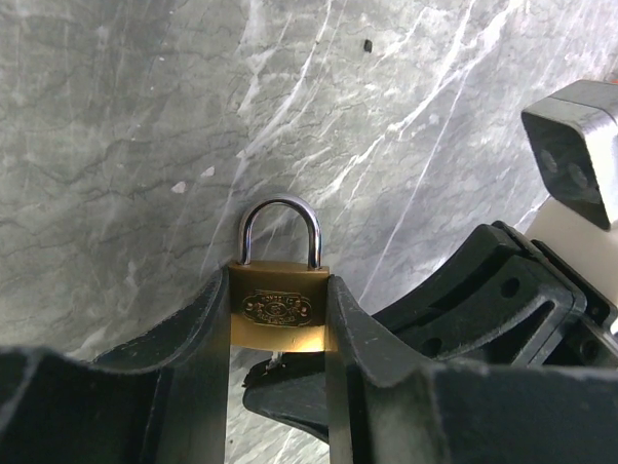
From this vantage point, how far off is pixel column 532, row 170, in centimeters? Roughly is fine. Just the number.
31
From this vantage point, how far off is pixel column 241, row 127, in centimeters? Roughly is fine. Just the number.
13
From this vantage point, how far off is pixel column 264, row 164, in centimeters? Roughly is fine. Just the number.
14
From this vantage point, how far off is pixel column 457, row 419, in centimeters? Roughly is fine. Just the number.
3
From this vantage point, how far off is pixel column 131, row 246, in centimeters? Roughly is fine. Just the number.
12
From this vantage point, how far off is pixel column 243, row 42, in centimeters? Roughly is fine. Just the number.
12
